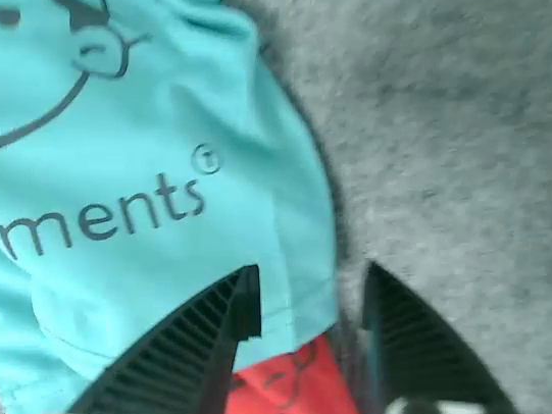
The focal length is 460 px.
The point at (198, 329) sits 10.3 centimetres from the camera.
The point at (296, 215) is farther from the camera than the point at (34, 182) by 4.0 centimetres.
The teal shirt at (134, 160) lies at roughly 16.2 centimetres from the camera.
